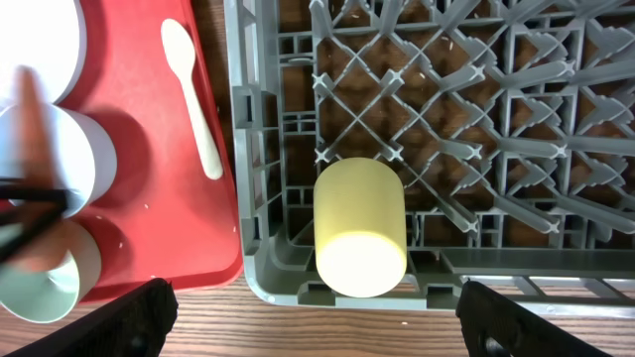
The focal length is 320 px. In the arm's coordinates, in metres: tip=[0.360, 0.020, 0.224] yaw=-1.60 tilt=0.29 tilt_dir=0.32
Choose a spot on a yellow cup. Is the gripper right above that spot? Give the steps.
Yellow cup: at (359, 227)
Where the gripper would land: (333, 204)
Offset right in the picture ≈ 0.016 m
Offset up in the picture ≈ -0.011 m
Picture right, in the arm's axes = (cos(yaw), sin(yaw)) = (cos(-1.60), sin(-1.60)) = (-0.029, -1.000)
Picture up, in the arm's axes = (-sin(yaw), cos(yaw)) = (1.000, -0.029)
Move = offset right · picture right + offset up · picture up = 0.016 · (-0.029, -1.000) + (-0.011) · (1.000, -0.029) = (-0.011, -0.016) m
New position = tip + move = (0.360, 0.020) + (-0.011, -0.016) = (0.349, 0.004) m
Distance to move = √((-0.011)² + (-0.016)²) = 0.019 m
Lined up (within 0.02 m)? 0.019 < 0.02, so yes
